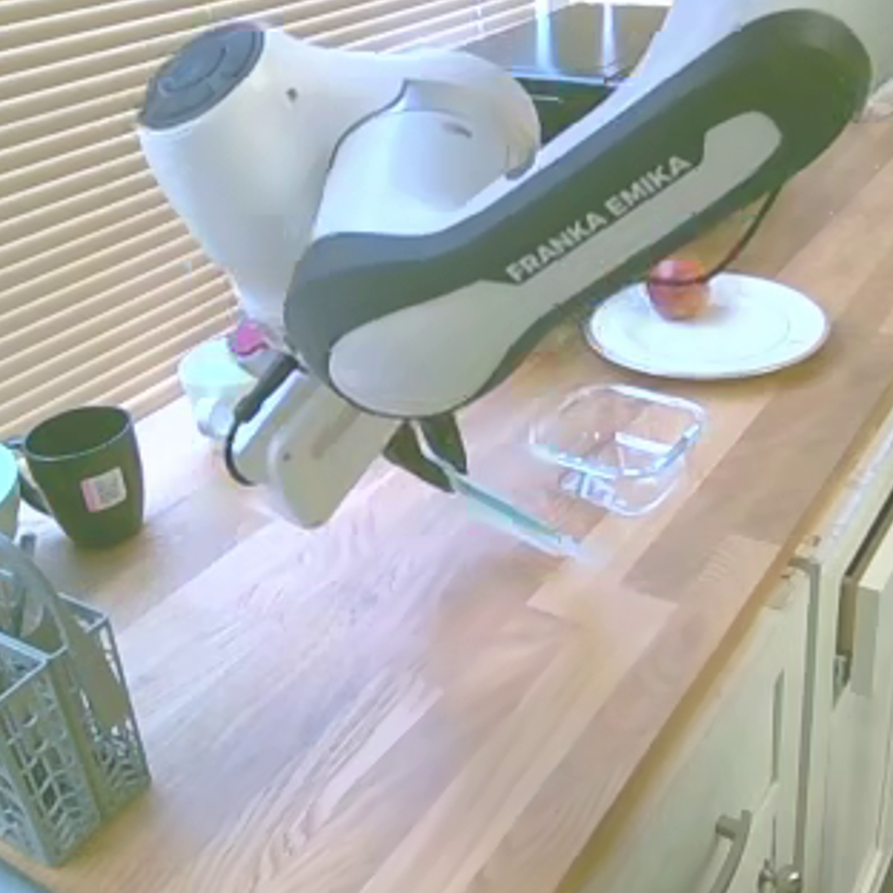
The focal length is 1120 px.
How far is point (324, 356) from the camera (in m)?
0.459
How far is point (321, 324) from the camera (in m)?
0.452
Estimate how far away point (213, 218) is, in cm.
51.6
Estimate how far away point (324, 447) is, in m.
0.630
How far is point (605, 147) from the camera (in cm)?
39.8
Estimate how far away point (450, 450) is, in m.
0.741
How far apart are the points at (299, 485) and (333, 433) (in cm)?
3.5
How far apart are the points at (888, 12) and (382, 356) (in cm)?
22.8
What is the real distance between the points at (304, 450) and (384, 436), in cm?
6.4
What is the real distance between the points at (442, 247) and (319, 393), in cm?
20.8
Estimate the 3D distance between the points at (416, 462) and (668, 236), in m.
0.340
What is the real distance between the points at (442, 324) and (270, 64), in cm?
15.0
